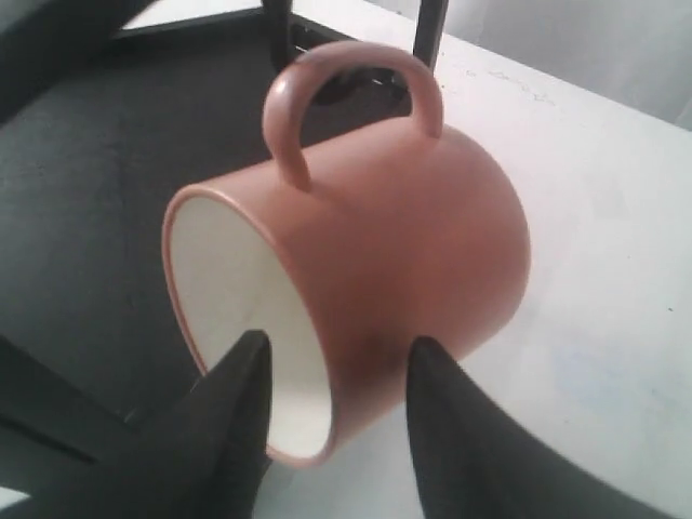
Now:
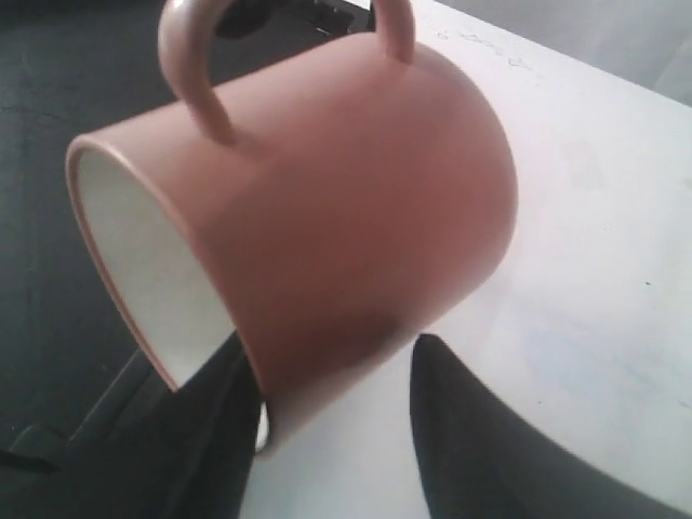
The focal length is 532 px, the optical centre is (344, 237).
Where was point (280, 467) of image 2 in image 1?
[319, 474]
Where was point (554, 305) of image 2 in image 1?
[579, 328]
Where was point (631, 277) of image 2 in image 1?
[654, 303]
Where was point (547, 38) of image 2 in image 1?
[571, 74]
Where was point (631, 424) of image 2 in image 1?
[655, 443]
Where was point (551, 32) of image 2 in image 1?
[575, 69]
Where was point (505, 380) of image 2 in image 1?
[532, 398]
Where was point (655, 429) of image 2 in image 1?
[678, 449]
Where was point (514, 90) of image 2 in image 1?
[539, 124]
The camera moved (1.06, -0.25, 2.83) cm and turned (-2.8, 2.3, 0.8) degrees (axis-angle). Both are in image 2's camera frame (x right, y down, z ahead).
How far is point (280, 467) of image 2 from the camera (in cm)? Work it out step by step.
In image 1: (319, 474)
Lens distortion: small
With the camera's turn undone = (319, 474) rotated by (2.8, -2.3, -0.8) degrees = (301, 444)
Disparity in y = 444 - 467 = -23 px
Pixels from centre = 444 - 237 = 207 px
Depth = (focal length × move down - pixels from centre × move ahead) / disparity = (532 × (-0.25) - 207 × 2.83) / (-23) = (-133 - 585.81) / (-23) = -718.81 / (-23) = 31.3 cm
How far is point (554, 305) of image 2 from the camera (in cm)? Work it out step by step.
In image 1: (579, 328)
Lens distortion: small
With the camera's turn undone = (579, 328) rotated by (2.8, -2.3, -0.8) degrees = (553, 297)
Disparity in y = 297 - 305 = -8 px, too small to triangulate
Estimated depth ≈ 37.5 cm
